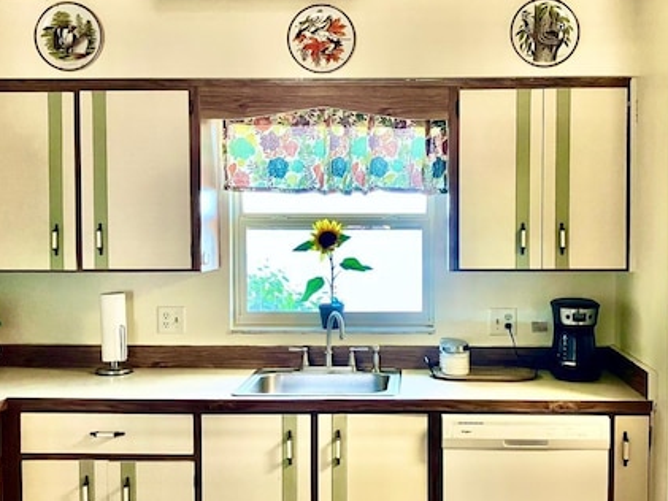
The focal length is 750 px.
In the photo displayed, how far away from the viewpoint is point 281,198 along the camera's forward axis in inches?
131

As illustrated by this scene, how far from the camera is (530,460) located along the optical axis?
2.63m

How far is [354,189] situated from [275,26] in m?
0.72

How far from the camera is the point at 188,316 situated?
331cm

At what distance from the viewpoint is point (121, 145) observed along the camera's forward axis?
9.96ft

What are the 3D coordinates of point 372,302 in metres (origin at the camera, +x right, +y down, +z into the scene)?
(0.17, 0.23, 3.30)

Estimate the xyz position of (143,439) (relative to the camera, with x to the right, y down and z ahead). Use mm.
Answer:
(-679, 681, 2780)

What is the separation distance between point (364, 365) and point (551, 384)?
0.80 m

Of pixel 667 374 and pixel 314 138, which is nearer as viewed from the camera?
pixel 667 374

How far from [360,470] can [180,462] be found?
2.13 ft

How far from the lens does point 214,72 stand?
303cm

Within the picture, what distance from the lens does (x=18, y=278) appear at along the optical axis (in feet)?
11.1

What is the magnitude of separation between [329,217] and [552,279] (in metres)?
1.00

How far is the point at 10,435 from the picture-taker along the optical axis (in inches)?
111

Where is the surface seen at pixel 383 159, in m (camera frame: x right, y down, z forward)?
(0.20, -0.37, 3.09)

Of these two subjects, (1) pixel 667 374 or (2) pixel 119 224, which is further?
(2) pixel 119 224

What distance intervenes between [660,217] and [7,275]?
269 centimetres

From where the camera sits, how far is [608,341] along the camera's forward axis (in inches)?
122

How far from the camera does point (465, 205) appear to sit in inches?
114

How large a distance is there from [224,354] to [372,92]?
1271mm

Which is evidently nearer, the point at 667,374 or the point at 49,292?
the point at 667,374
